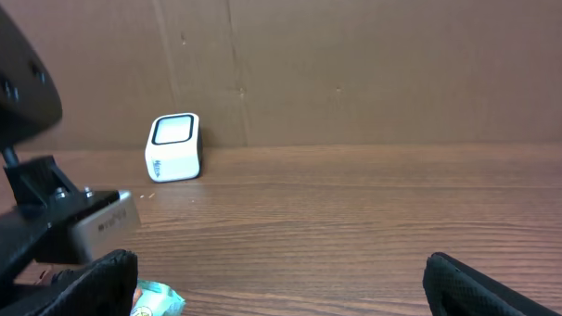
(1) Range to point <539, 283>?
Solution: 29.1 cm
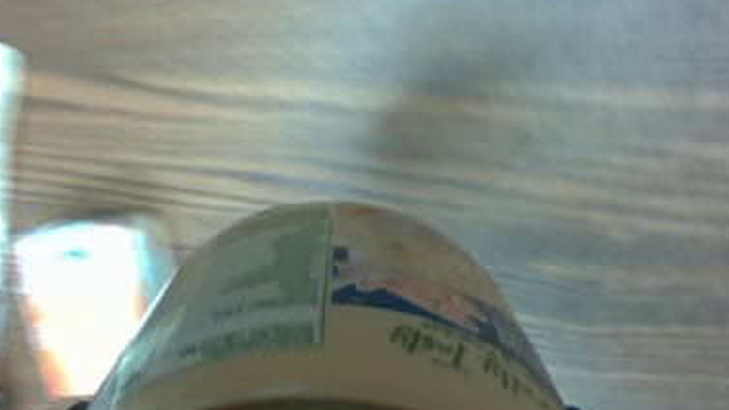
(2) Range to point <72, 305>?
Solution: 24.5 cm
